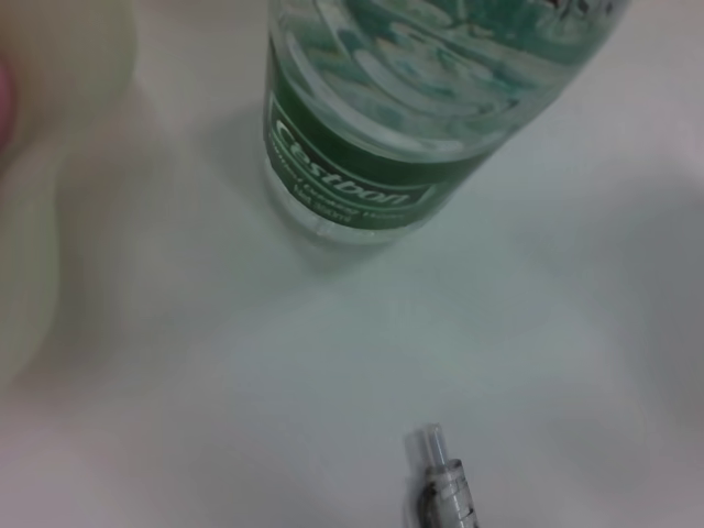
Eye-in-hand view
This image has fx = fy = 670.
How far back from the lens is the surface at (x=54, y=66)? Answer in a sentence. The camera is 19.2 cm from the surface at (x=54, y=66).
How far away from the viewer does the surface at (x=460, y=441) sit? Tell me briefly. Maybe 20.4 cm.
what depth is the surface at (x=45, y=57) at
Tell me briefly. Looks like 19.1 cm.
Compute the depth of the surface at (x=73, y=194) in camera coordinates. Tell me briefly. 20.2 cm or so.
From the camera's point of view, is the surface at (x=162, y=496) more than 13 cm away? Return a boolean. True
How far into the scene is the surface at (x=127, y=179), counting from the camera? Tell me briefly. Approximately 20.6 cm.
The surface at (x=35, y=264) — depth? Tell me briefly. Looks like 19.2 cm.
